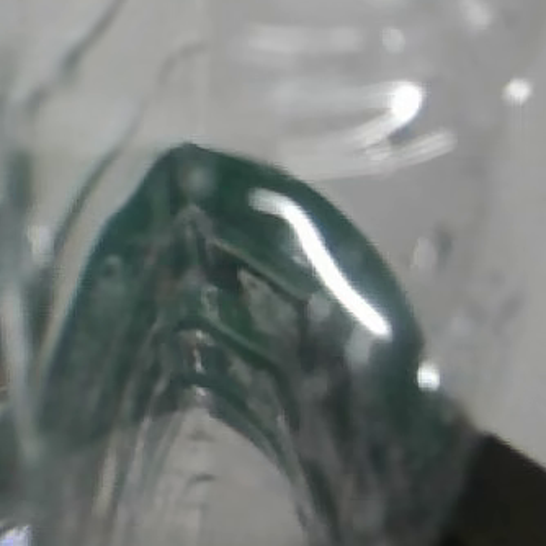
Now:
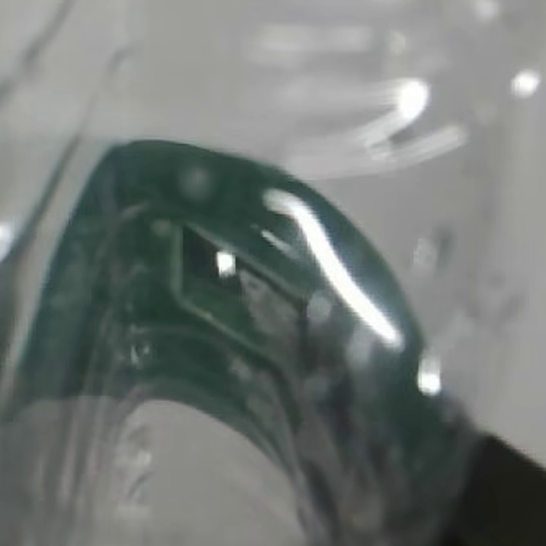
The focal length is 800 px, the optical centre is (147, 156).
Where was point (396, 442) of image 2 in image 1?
on the gripper
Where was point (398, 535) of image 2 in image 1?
on the gripper
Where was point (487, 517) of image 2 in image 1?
on the gripper
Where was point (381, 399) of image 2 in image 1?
on the gripper
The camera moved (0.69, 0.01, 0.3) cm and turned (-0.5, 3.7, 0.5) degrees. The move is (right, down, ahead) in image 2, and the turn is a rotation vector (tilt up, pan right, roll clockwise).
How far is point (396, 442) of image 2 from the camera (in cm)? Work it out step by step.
In image 1: it moves with the camera, so can't triangulate
Depth ≈ 7.9 cm
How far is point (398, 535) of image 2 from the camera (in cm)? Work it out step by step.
In image 1: it moves with the camera, so can't triangulate
Depth ≈ 7.7 cm
